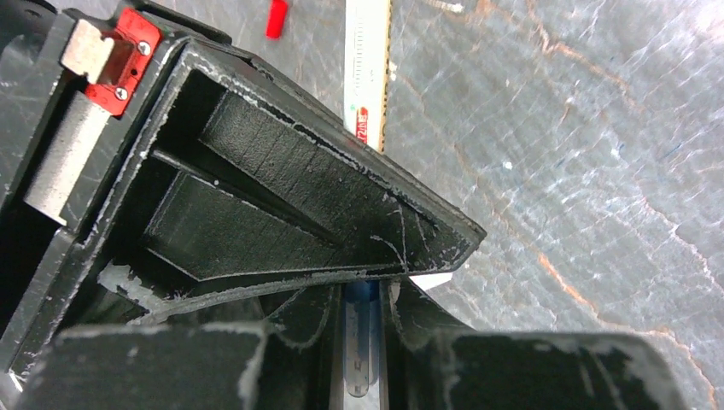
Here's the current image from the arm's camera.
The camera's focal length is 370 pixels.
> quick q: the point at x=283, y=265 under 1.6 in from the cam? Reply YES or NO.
NO
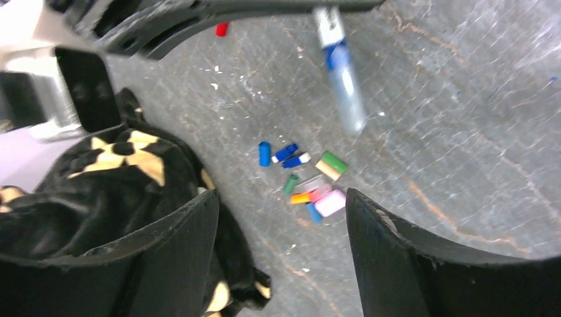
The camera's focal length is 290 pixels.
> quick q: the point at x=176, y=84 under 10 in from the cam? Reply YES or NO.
NO
